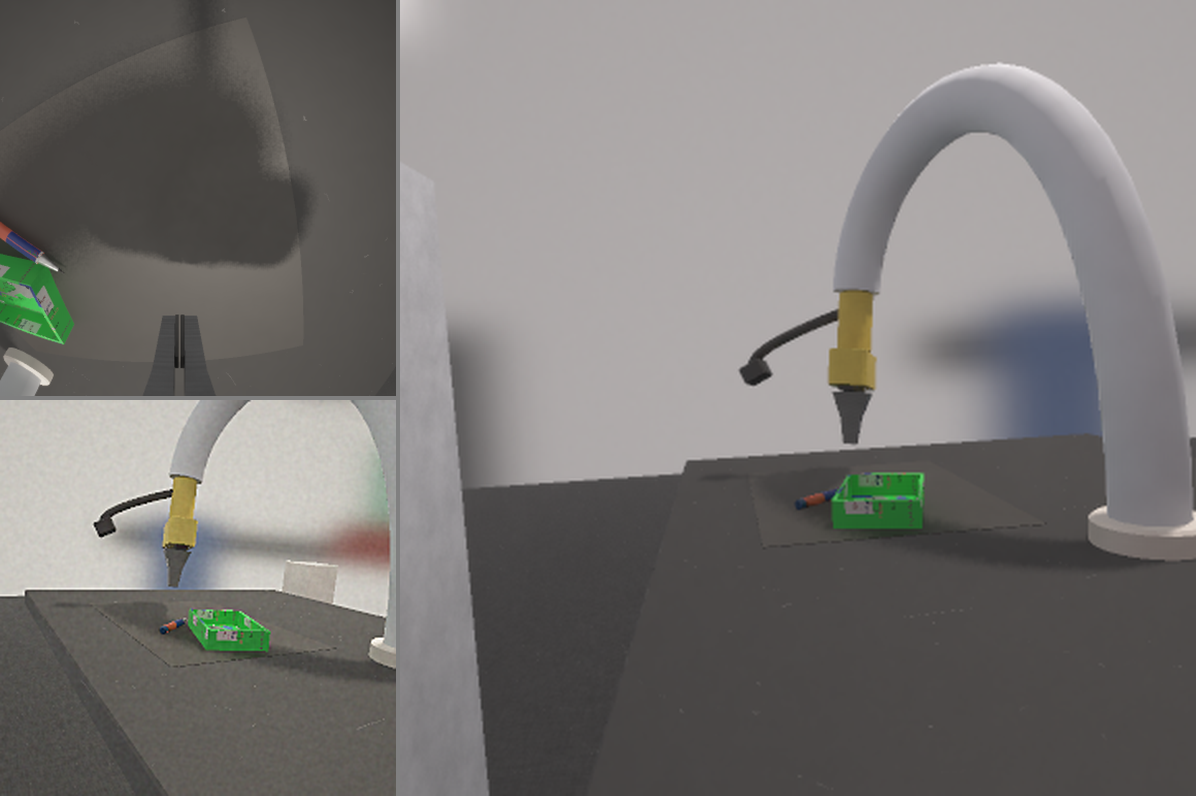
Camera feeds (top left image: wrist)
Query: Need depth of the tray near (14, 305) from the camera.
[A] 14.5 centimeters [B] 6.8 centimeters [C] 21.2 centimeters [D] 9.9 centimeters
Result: [C]
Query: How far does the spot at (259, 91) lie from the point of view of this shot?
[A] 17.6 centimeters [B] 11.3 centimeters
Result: [B]
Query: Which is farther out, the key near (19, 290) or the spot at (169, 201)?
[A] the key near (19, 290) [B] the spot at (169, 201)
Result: [A]
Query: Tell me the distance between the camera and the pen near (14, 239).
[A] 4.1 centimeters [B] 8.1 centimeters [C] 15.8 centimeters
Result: [C]
